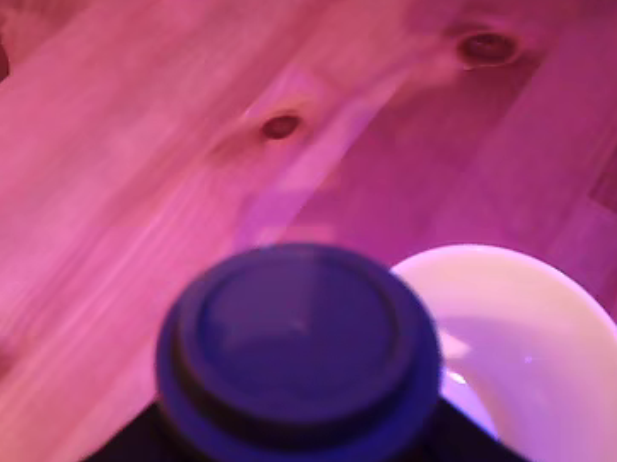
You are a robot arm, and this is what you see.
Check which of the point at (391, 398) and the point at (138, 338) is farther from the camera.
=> The point at (138, 338)
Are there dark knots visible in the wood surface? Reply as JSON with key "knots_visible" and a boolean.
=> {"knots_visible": true}
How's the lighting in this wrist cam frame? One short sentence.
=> The scene has a strong pink-purple color cast.
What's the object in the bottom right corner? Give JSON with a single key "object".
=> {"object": "white round cup or bowl"}
